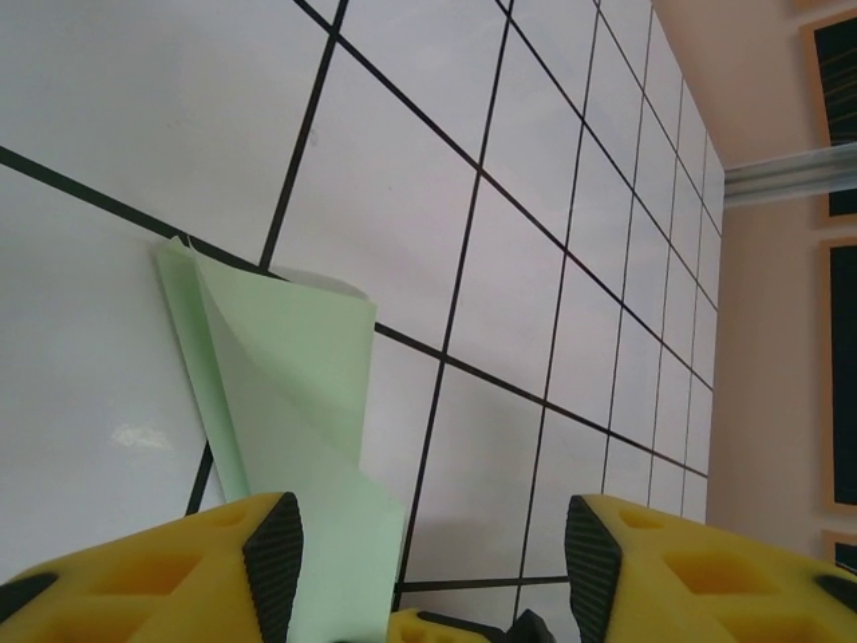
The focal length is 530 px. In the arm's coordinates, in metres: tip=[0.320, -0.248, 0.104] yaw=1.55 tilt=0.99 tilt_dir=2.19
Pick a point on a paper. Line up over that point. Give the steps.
Paper: at (289, 344)
Spot straight below the gripper: (180, 454)
Error right in the picture: about 0.036 m
Error up in the picture: about 0.034 m
Picture right, in the arm's axes = (cos(yaw), sin(yaw)) = (cos(1.55), sin(1.55)) = (0.021, 1.000)
Picture up, in the arm's axes = (-sin(yaw), cos(yaw)) = (-1.000, 0.021)
Move = error right * picture right + error up * picture up = 0.036 * (0.021, 1.000) + 0.034 * (-1.000, 0.021) = (-0.033, 0.037) m
Goal = tip + move = (0.320, -0.248) + (-0.033, 0.037) = (0.287, -0.211) m
Distance to move = sqrt((-0.033)^2 + 0.037^2) = 0.050 m
Already lined up (within 0.02 m)? 0.050 >= 0.02, so no
